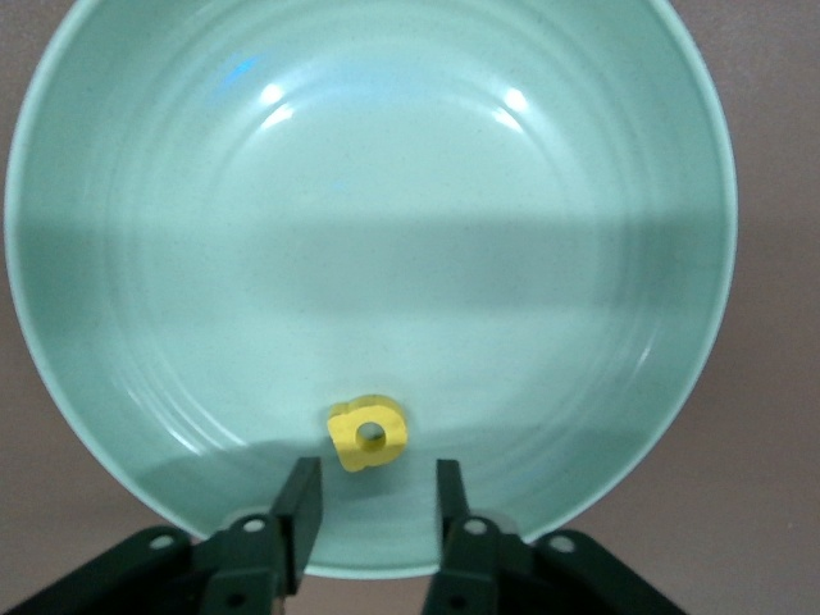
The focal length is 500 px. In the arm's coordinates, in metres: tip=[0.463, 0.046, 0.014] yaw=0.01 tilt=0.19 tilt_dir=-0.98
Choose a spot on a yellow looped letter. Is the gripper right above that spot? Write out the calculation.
Yellow looped letter: at (368, 434)
Where the gripper would land: (378, 467)
Gap right in the image ~ -0.003 m
Gap up in the image ~ 0.013 m
Image right, in the arm's axes = (cos(yaw), sin(yaw)) = (cos(0.01), sin(0.01)) = (1.000, 0.010)
Image up, in the arm's axes = (-sin(yaw), cos(yaw)) = (-0.010, 1.000)
Move = gap right * image right + gap up * image up = -0.003 * (1.000, 0.010) + 0.013 * (-0.010, 1.000) = (-0.003, 0.013) m
Goal = tip + move = (0.463, 0.046) + (-0.003, 0.013) = (0.460, 0.059) m
Distance to move = sqrt((-0.003)**2 + 0.013**2) = 0.013 m
Lined up (within 0.02 m)? 0.013 < 0.02, so yes
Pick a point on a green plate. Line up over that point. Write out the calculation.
Green plate: at (155, 256)
Where the gripper would land: (378, 467)
Gap right in the image ~ -0.063 m
Gap up in the image ~ 0.079 m
Image right, in the arm's axes = (cos(yaw), sin(yaw)) = (cos(0.01), sin(0.01)) = (1.000, 0.010)
Image up, in the arm's axes = (-sin(yaw), cos(yaw)) = (-0.010, 1.000)
Move = gap right * image right + gap up * image up = -0.063 * (1.000, 0.010) + 0.079 * (-0.010, 1.000) = (-0.064, 0.078) m
Goal = tip + move = (0.463, 0.046) + (-0.064, 0.078) = (0.399, 0.124) m
Distance to move = sqrt((-0.064)**2 + 0.078**2) = 0.101 m
Lined up to begin with (within 0.02 m)? 0.101 >= 0.02, so no
